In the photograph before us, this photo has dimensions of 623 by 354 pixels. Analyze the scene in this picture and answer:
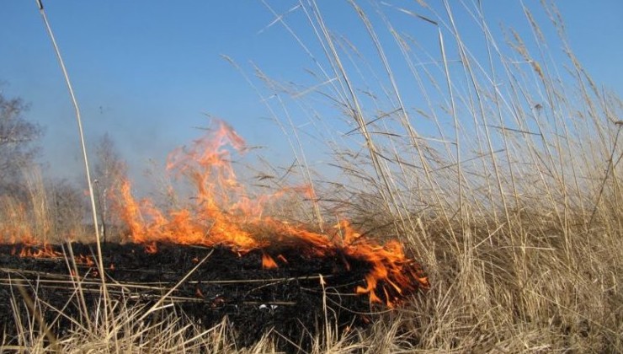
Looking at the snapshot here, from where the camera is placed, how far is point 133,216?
3805 mm

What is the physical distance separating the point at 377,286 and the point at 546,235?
1112 mm

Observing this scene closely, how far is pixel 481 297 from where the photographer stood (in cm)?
203

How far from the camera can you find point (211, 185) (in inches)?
129

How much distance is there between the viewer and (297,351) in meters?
1.92

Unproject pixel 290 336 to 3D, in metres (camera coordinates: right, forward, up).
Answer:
(-0.09, 1.95, -0.66)

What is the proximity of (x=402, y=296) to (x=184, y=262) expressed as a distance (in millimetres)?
1099

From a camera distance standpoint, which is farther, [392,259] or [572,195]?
[572,195]

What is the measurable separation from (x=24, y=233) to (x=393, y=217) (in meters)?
6.43

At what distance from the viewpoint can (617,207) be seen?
2.72 metres

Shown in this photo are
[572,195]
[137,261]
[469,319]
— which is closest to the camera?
[469,319]

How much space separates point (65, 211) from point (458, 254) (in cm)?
943

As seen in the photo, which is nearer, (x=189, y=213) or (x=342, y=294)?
(x=342, y=294)

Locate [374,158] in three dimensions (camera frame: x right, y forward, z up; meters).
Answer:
(0.30, 2.25, 0.09)

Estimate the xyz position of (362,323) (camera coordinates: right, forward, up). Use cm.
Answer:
(23, 213, -66)

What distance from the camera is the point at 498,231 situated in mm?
2582

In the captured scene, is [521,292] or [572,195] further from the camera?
[572,195]

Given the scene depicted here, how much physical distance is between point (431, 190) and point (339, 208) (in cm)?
68

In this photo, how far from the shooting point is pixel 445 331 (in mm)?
1921

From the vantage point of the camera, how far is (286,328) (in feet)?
6.38

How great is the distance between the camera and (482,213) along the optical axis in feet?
8.60

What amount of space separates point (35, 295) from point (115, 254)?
945 millimetres

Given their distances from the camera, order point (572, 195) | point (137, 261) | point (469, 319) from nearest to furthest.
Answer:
point (469, 319)
point (137, 261)
point (572, 195)
